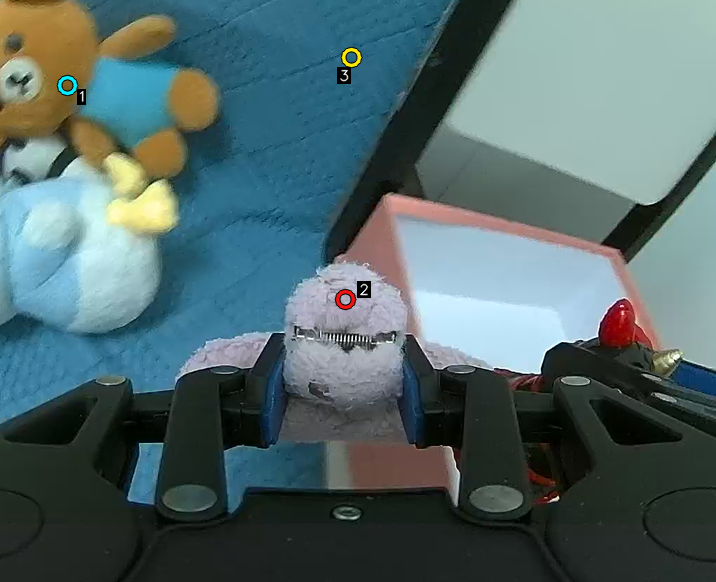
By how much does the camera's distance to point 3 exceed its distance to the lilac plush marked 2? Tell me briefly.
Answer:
The front-to-back separation from the lilac plush marked 2 back to point 3 is 255 millimetres.
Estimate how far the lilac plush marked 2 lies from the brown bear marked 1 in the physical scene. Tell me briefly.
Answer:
Going straight from the brown bear marked 1 to the lilac plush marked 2 covers 326 millimetres.
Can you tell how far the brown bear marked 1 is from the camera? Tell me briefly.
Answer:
The camera is separated from the brown bear marked 1 by 322 millimetres.
